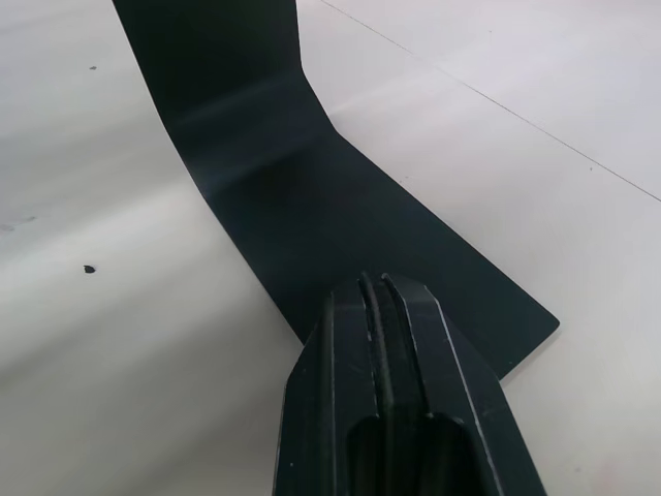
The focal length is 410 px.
### Ranking the spot at pixel <92, 450> and the stand near <310, 217> by distance from the camera, which comes out farther?
the stand near <310, 217>

### How much farther into the scene does the spot at pixel <491, 314> lie than the spot at pixel <335, 334>?
3.5 cm

### What's the camera depth reading for the spot at pixel <251, 239>?
11.9 cm

### How far apart, point to point, are the stand near <310, 217> and the spot at pixel <496, 261>?
5.5 cm

### If I'm looking through this camera, how far away is the spot at pixel <496, 261>?
11.2 cm

### How far into the scene is the spot at pixel <407, 196>, counting from the camera?
12.8 cm

### Say the depth of the spot at pixel <160, 267>.
11.2 cm

### How much is the distance from the spot at pixel <491, 314> to the spot at pixel <251, 239>?
6.9 cm

